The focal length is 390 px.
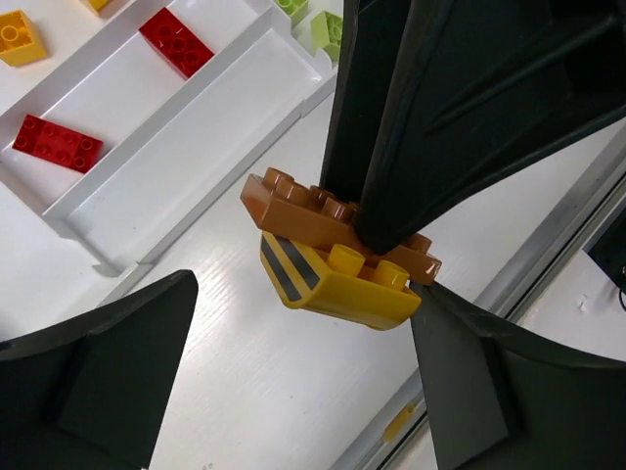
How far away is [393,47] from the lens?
0.129 m

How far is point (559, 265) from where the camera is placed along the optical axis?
0.382m

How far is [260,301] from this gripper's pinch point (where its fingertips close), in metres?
0.208

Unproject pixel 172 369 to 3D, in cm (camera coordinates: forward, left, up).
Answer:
(12.7, 4.7, -4.4)

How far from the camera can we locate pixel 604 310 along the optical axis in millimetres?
383

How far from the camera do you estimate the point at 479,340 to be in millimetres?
83

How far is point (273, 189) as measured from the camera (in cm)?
11.0

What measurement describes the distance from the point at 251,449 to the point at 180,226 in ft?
0.679

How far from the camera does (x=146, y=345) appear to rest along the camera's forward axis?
0.108m

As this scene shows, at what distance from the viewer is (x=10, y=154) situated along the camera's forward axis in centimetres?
32.8

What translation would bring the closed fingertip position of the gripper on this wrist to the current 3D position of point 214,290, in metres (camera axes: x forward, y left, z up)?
(0.195, 0.082, -0.030)

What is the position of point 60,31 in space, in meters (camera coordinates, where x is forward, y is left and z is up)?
(0.340, 0.226, 0.185)

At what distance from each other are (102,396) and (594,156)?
0.482m

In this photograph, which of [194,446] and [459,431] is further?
[194,446]

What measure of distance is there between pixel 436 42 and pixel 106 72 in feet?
1.137

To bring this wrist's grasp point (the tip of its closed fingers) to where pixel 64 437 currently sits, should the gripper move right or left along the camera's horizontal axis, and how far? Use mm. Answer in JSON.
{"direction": "left", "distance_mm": 43}

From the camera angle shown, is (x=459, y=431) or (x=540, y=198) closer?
(x=459, y=431)

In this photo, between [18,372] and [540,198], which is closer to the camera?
[18,372]

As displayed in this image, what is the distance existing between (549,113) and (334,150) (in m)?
0.066

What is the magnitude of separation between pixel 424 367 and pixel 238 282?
0.803 feet

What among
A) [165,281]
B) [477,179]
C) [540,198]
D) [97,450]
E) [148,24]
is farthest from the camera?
[540,198]

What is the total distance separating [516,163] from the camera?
10.6 centimetres

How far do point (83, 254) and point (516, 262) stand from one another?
1.335 feet

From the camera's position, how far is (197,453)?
1.094ft

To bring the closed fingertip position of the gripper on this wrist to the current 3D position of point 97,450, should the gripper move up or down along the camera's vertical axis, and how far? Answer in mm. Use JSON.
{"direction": "down", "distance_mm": 31}

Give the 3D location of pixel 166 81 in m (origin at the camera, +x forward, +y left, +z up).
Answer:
(0.348, 0.134, 0.143)

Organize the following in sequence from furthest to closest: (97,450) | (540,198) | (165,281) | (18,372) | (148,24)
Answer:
(540,198)
(148,24)
(165,281)
(97,450)
(18,372)
